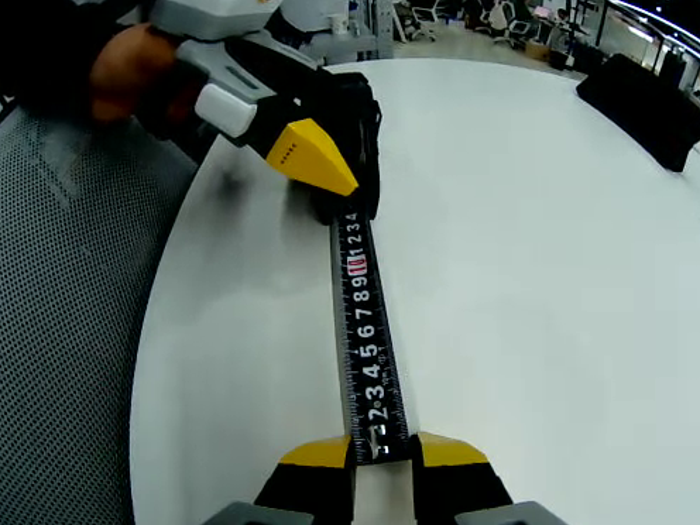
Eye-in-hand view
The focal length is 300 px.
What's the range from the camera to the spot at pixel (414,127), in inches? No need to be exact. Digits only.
11
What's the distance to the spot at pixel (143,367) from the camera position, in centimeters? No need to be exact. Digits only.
15
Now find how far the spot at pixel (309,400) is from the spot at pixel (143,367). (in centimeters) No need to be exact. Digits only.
12
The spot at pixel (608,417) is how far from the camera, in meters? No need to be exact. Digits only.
0.10
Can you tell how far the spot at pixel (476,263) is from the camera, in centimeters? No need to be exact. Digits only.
17
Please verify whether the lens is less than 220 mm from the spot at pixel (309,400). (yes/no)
yes
